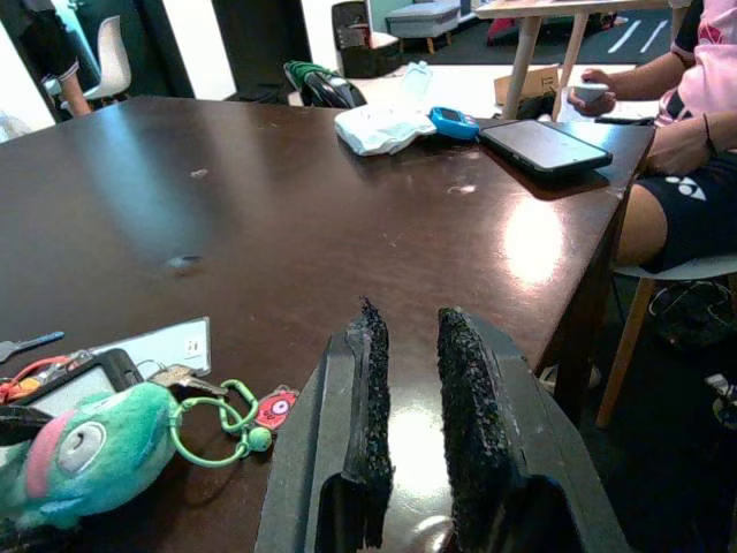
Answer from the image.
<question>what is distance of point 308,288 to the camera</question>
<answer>351 mm</answer>
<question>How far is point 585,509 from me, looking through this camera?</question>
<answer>62 mm</answer>
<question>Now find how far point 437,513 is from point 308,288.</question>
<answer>193 mm</answer>
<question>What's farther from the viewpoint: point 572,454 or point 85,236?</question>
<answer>point 85,236</answer>
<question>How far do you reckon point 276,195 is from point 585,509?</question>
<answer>470 mm</answer>
